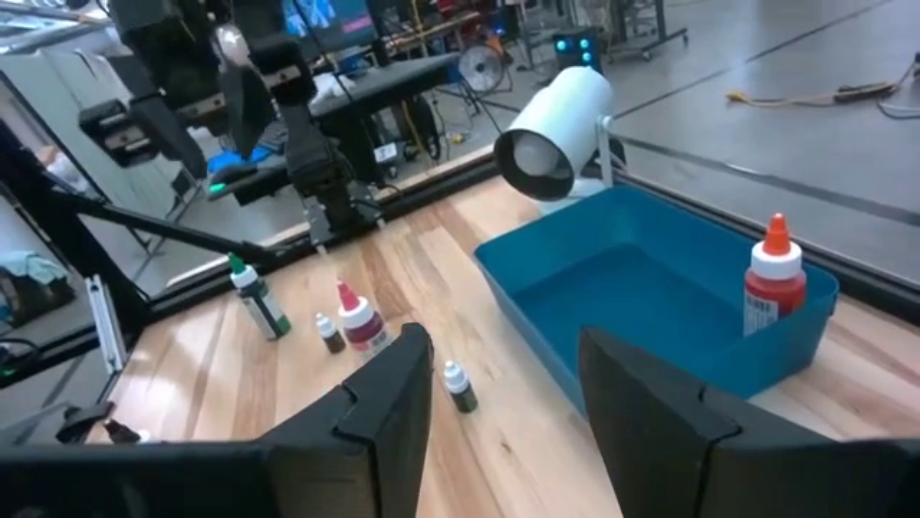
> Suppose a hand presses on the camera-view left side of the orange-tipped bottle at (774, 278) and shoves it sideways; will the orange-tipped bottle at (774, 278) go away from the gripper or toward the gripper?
away from the gripper
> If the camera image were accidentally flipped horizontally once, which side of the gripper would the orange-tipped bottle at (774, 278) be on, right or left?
left
